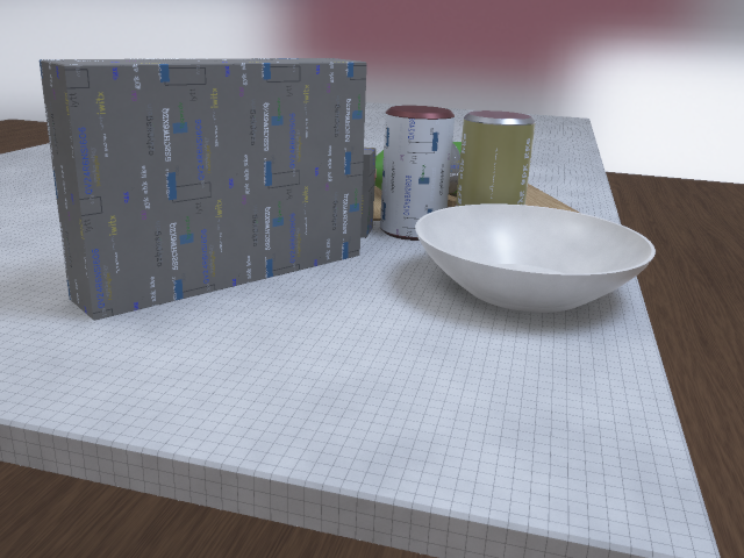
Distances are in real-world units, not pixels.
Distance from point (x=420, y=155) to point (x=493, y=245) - 109 mm
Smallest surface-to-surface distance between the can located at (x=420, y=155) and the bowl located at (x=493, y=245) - 44 mm
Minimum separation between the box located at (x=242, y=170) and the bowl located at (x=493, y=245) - 59 mm
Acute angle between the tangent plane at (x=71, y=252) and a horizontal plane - 90 degrees
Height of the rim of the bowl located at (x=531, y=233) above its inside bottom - 43 mm
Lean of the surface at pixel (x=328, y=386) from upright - 90 degrees
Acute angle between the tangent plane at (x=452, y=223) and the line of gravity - 37 degrees
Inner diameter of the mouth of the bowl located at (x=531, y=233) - 179 mm
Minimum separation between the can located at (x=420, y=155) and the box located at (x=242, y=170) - 60 mm
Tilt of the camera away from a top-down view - 69 degrees
